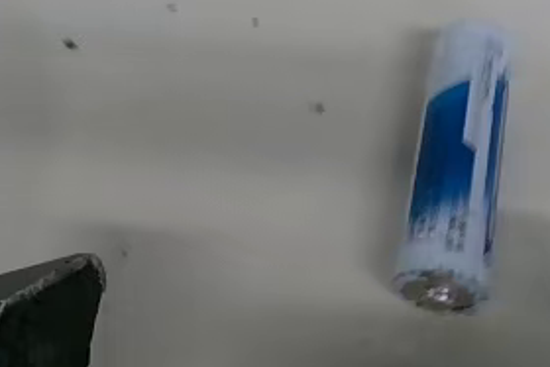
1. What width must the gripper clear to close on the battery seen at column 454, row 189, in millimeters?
12 millimeters
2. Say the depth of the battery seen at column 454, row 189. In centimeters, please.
10.7 centimeters
